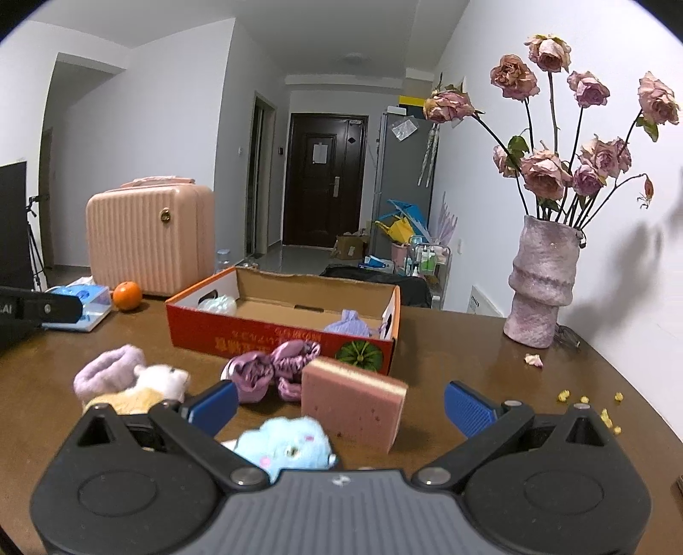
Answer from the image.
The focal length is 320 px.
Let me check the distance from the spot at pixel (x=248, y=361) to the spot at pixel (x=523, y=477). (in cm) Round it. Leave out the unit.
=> 31
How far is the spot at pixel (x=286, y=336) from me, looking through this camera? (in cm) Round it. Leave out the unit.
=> 39
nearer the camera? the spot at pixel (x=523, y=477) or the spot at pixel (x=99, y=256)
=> spot at pixel (x=523, y=477)
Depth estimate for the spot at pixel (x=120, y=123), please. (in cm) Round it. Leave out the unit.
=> 233
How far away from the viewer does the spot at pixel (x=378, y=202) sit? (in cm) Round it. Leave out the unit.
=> 296
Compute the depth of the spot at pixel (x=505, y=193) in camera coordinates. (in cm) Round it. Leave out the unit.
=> 118
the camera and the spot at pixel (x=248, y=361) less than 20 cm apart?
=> no
